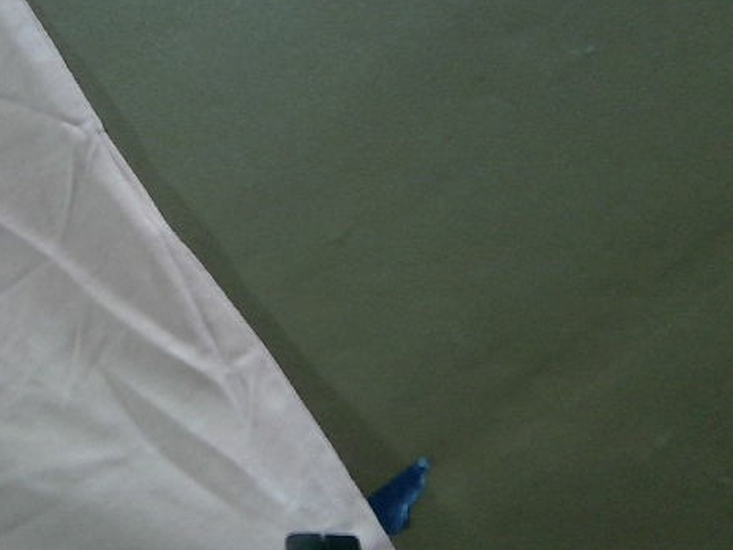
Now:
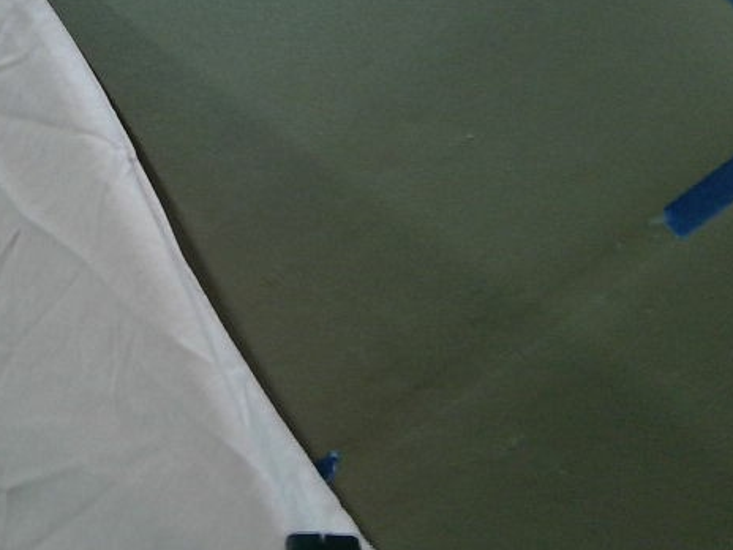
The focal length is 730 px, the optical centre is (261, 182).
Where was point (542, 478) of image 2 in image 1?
[699, 488]
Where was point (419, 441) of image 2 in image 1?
[533, 443]
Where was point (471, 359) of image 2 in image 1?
[600, 334]
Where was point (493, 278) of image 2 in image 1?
[626, 229]
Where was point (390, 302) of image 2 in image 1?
[491, 263]
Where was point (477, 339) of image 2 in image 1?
[607, 307]
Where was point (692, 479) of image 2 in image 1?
out of view
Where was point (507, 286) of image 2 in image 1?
[645, 239]
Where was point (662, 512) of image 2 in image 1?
out of view
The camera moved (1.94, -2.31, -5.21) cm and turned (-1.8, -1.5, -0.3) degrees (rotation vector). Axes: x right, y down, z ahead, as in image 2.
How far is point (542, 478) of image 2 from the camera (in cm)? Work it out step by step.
Same point in image 1: (699, 488)
Lens distortion: small
With the camera's turn undone = (699, 488) rotated by (1.8, 1.5, 0.3) degrees = (718, 468)
Disparity in x = 718 - 542 = 176 px
Pixels from centre = 718 - 261 = 457 px
Depth = (focal length * move right - pixels from centre * move ahead) / disparity = (730 * 1.94 - 457 * (-5.21)) / 176 = (1416.2 - (-2380.97)) / 176 = 3797.17 / 176 = 21.6 cm
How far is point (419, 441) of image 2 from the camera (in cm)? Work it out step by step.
Same point in image 1: (533, 443)
Lens distortion: small
With the camera's turn undone = (533, 443) rotated by (1.8, 1.5, 0.3) degrees = (551, 421)
Disparity in x = 551 - 419 = 132 px
Pixels from centre = 551 - 261 = 290 px
Depth = (focal length * move right - pixels from centre * move ahead) / disparity = (730 * 1.94 - 290 * (-5.21)) / 132 = (1416.2 - (-1510.9)) / 132 = 2927.1 / 132 = 22.2 cm
